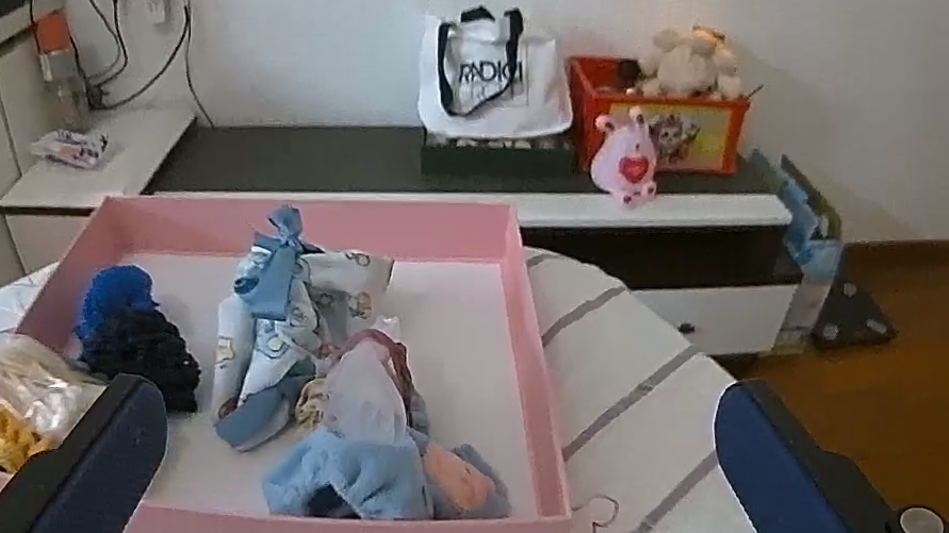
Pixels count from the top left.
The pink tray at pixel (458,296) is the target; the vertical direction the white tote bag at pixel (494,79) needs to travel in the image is down.
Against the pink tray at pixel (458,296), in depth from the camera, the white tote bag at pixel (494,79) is farther.
